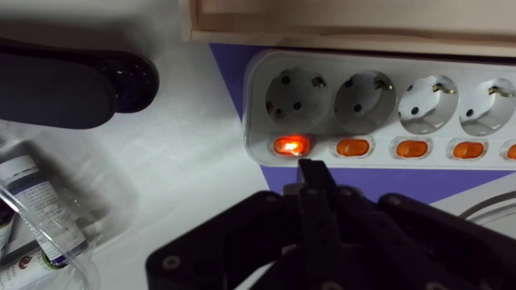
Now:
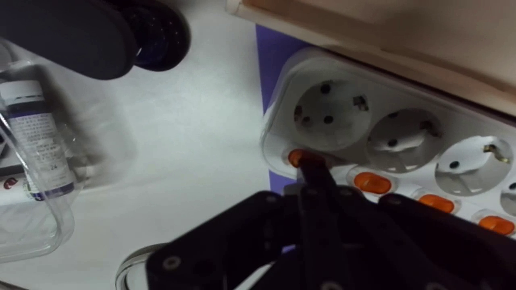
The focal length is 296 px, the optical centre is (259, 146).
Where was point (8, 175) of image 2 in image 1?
[21, 255]
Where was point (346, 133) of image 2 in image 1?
[315, 112]
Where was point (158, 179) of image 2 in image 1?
[164, 212]
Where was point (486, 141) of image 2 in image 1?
[432, 81]
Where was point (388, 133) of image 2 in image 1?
[350, 101]
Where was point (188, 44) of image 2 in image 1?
[157, 81]
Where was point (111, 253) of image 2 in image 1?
out of view
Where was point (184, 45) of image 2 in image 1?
[155, 82]
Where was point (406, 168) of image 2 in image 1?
[376, 125]
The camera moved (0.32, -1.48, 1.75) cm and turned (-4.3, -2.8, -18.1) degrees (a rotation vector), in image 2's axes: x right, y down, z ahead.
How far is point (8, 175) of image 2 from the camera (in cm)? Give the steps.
Match in image 1: (21, 255)
Lens distortion: small
Without the rotation = (21, 255) rotated by (4.3, 2.8, 18.1) degrees = (30, 155)
Parallax in x = 30 - 8 = 22 px
Pixels from centre = 30 - 259 = -229 px
Depth = (focal length × move right - pixels from centre × move ahead) / parallax = (296 × 0.32 - (-229) × 1.75) / 22 = (94.72 - (-400.75)) / 22 = 495.47 / 22 = 22.5 cm
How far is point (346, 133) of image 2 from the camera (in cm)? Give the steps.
Match in image 1: (315, 112)
Lens distortion: small
Without the rotation = (315, 112) rotated by (4.3, 2.8, 18.1) degrees = (342, 111)
Parallax in y = 111 - 133 = -22 px
Pixels from centre = 111 - 146 = -35 px
Depth = (focal length × move down - pixels from centre × move ahead) / parallax = (296 × (-1.48) - (-35) × 1.75) / (-22) = (-438.08 - (-61.25)) / (-22) = -376.83 / (-22) = 17.1 cm
